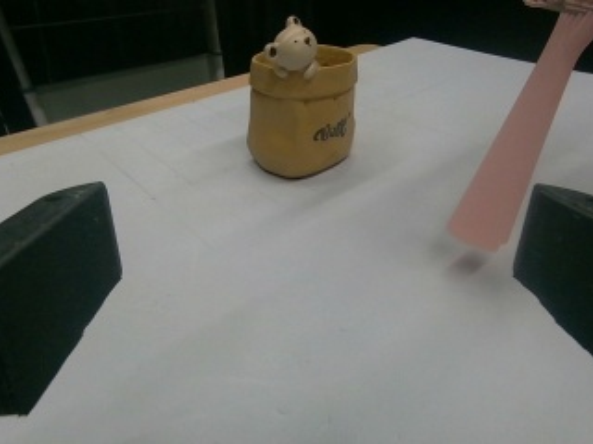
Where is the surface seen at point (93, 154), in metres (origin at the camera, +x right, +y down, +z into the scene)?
(-0.168, -0.056, 0.330)

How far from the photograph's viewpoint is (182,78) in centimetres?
176.0

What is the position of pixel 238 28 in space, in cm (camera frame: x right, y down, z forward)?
(-25.5, -84.5, 174.2)

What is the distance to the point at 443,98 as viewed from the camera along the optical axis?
426 millimetres

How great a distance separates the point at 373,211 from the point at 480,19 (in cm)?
62.8

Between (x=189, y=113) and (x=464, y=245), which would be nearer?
(x=464, y=245)

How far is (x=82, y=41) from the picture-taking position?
1477mm

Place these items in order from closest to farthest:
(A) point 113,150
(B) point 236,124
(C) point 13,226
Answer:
(C) point 13,226 → (A) point 113,150 → (B) point 236,124

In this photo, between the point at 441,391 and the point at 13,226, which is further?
the point at 441,391

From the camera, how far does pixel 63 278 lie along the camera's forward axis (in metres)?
0.07

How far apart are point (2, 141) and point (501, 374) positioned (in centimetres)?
45.9

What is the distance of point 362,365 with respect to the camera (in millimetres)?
170

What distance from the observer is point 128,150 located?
1.103 feet

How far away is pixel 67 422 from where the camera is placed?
0.491 feet

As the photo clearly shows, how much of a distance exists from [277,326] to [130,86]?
1.72 meters

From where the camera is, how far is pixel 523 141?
0.18m

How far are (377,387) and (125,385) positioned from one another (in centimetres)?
10.2

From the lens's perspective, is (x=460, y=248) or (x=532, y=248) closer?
(x=532, y=248)

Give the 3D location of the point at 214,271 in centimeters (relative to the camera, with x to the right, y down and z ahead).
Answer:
(-4.5, 2.7, 21.7)

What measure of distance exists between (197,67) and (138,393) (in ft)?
5.99

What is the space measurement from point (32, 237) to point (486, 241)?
0.616ft

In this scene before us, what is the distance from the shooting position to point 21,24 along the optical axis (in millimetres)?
1318

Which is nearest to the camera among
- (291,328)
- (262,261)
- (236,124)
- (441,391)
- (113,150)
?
(441,391)
